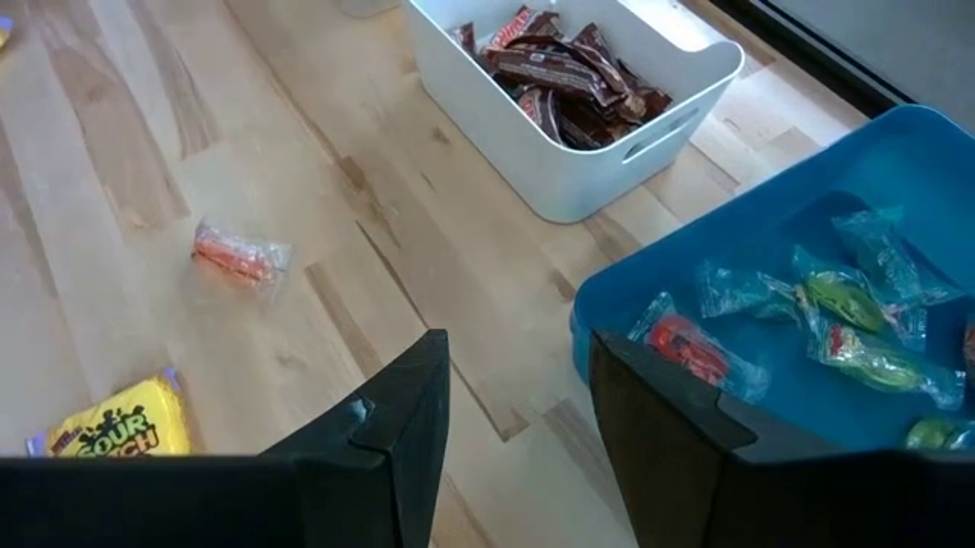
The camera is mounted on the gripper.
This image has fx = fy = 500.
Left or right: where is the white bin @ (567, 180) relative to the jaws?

right

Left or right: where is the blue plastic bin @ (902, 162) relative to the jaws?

right

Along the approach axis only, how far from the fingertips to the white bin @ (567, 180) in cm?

about 17.8 cm

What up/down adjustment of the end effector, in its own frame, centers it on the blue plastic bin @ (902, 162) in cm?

1.2 cm up

